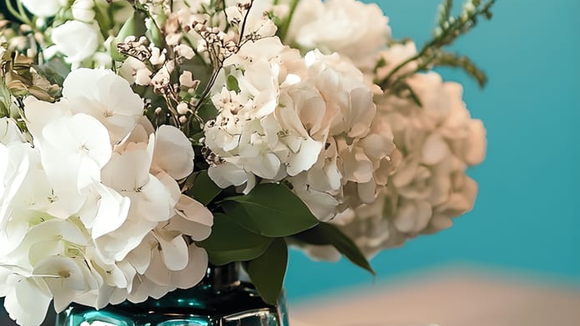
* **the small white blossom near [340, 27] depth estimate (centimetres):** 125.5
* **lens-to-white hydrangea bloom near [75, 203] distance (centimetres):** 110.3
